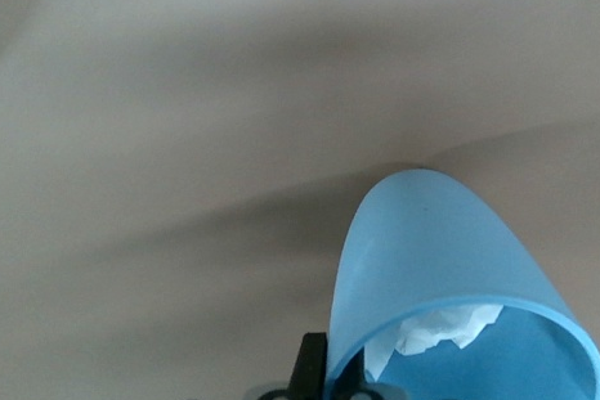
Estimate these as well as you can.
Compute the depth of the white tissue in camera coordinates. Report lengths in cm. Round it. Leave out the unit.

19

